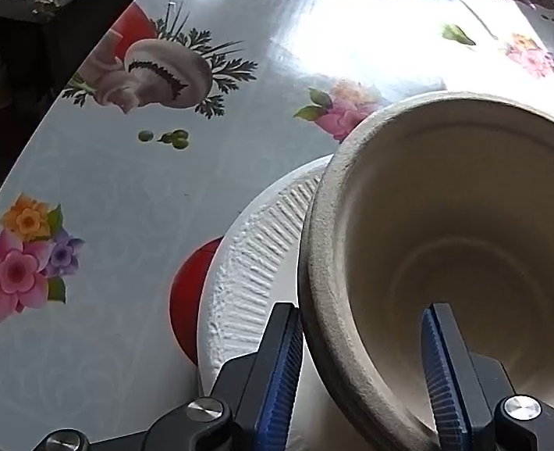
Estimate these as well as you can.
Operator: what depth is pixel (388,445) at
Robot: 9.6 centimeters
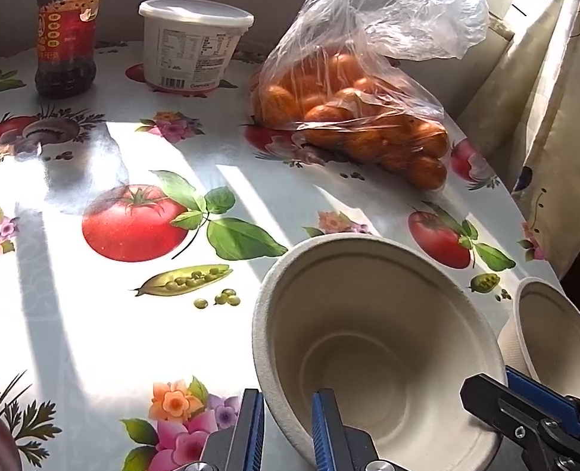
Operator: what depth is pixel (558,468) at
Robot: 7.5 centimeters
